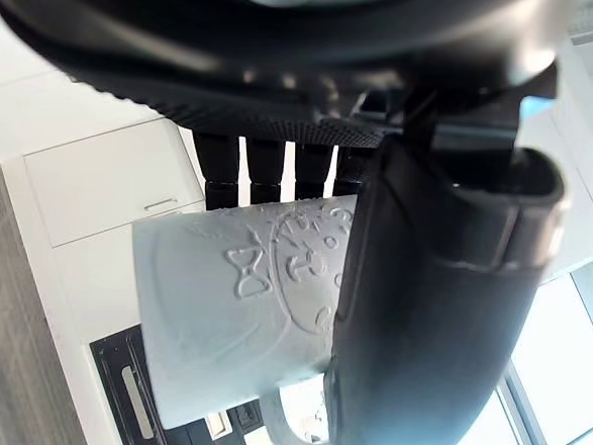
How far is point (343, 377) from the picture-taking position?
70 millimetres

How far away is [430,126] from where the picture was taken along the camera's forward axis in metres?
0.048

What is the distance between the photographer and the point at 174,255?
9.5 cm

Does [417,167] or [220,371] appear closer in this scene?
[417,167]

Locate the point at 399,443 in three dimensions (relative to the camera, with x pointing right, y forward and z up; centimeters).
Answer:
(2.2, 6.4, -4.7)

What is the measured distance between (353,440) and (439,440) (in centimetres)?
1.9

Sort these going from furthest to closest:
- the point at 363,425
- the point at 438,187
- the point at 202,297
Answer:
the point at 202,297 > the point at 363,425 > the point at 438,187

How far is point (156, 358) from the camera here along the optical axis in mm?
82

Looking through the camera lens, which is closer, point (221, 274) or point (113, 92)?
point (113, 92)

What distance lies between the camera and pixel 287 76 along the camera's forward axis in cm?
4.9

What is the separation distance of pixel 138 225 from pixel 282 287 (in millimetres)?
47

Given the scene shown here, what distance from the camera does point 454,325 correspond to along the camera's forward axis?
1.99 inches

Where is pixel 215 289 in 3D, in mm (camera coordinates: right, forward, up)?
(-24, 93, -20)

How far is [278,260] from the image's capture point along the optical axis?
0.329 ft

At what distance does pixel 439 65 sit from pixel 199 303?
0.082 m

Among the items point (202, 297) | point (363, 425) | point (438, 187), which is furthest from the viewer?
point (202, 297)

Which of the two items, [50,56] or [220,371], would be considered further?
[220,371]

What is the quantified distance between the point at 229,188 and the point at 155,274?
0.163ft

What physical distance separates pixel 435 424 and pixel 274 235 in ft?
0.222

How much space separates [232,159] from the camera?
0.122 m

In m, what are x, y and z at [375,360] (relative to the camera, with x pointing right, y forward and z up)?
(0.016, 0.060, -0.027)

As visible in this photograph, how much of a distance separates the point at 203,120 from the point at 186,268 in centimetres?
4.3

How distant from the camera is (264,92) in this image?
5.3cm
